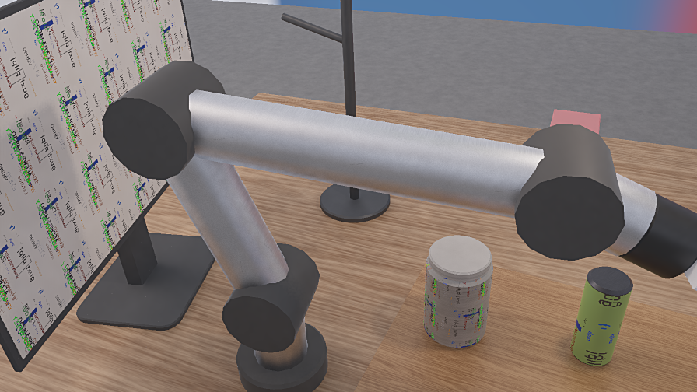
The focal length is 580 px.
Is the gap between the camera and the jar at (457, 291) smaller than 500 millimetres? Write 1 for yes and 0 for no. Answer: 0
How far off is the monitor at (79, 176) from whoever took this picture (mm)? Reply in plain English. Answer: Approximately 742 millimetres.
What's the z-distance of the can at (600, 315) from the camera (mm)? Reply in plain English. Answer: It's about 719 millimetres away.
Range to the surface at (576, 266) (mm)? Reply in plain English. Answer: Estimated at 941 millimetres.
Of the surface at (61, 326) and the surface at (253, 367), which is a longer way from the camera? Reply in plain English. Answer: Looks like the surface at (61, 326).
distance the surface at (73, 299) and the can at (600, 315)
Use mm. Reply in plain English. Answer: roughly 666 millimetres
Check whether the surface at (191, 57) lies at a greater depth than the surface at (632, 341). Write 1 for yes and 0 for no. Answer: 1
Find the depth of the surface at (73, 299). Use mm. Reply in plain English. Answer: The surface at (73, 299) sits about 744 millimetres away.
